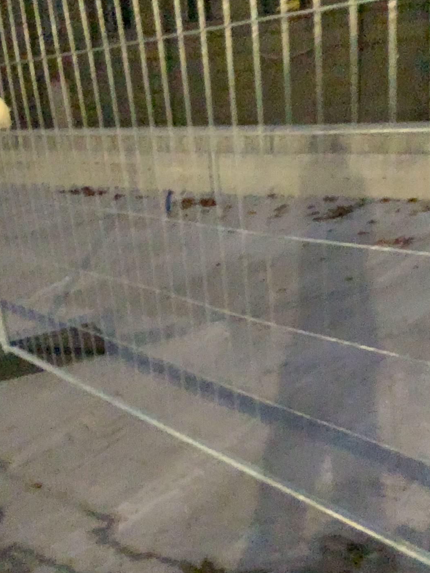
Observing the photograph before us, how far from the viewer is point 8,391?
355 centimetres

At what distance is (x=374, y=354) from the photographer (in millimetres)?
3580

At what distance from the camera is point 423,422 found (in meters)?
2.83

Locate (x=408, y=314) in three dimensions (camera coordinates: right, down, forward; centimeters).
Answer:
(124, 18, 410)

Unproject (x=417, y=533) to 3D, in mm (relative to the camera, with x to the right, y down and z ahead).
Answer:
(659, 805, 2068)

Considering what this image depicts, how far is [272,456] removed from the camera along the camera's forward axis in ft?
8.68

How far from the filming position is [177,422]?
302 cm

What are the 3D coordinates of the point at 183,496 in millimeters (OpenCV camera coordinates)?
(-119, 804, 2464)

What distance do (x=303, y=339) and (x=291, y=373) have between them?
48 cm

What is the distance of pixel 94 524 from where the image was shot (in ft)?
7.73

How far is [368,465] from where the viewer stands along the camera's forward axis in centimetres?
255

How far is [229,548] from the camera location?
215 cm

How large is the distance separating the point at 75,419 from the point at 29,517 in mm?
759

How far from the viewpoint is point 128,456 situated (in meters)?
2.78
